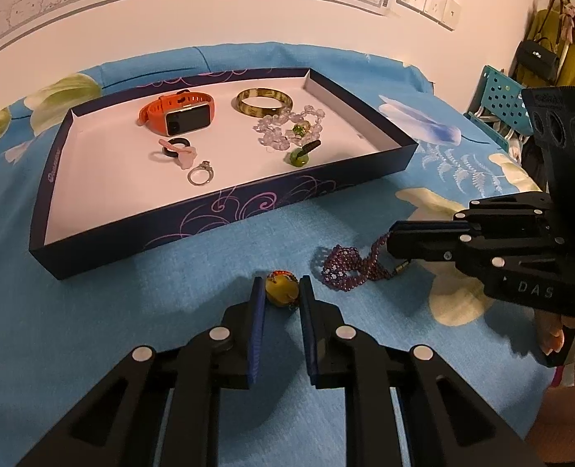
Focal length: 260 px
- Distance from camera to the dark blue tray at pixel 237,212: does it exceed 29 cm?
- no
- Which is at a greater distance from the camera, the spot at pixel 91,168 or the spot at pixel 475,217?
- the spot at pixel 91,168
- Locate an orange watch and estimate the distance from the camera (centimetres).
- 179,112, 18.3 cm
